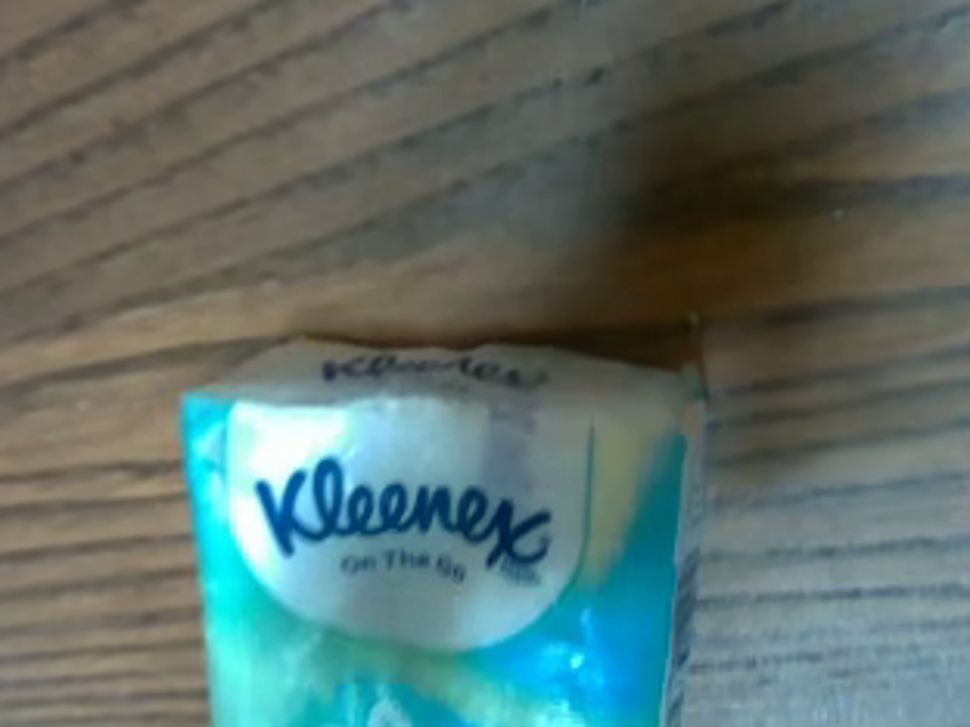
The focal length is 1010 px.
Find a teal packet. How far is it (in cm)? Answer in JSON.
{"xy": [446, 492], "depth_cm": 9.8}
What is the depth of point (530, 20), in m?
0.108
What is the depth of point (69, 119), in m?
0.121
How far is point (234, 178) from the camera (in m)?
0.120
